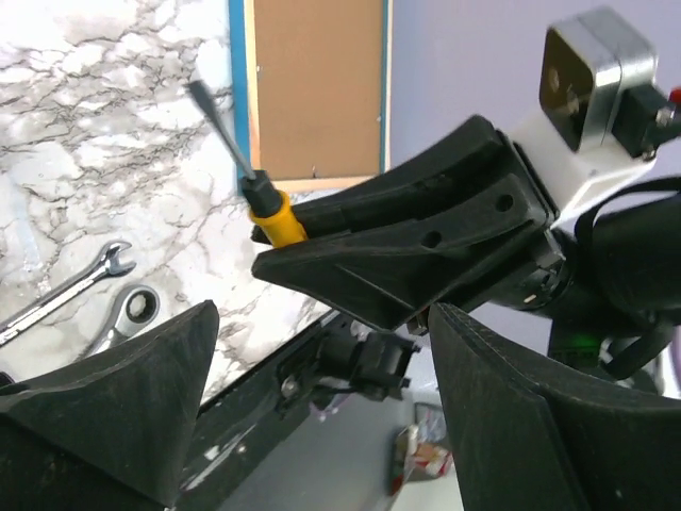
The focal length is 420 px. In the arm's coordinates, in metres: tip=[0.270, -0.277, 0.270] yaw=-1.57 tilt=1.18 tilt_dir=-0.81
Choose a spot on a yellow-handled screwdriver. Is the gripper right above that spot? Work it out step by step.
Yellow-handled screwdriver: at (270, 212)
Where the gripper would land: (3, 256)
Error right in the image ≈ 0.014 m
Error up in the image ≈ 0.034 m
Image right, in the arm's axes = (cos(yaw), sin(yaw)) = (cos(-1.57), sin(-1.57)) = (0.001, -1.000)
Image up, in the arm's axes = (-sin(yaw), cos(yaw)) = (1.000, 0.001)
Move = error right · image right + error up · image up = 0.014 · (0.001, -1.000) + 0.034 · (1.000, 0.001) = (0.034, -0.014) m
Target = tip + move = (0.270, -0.277) + (0.034, -0.014) = (0.304, -0.291) m
Length of the move = √(0.034² + (-0.014)²) = 0.037 m
Lined up (within 0.02 m)? 0.037 ≥ 0.02, so no
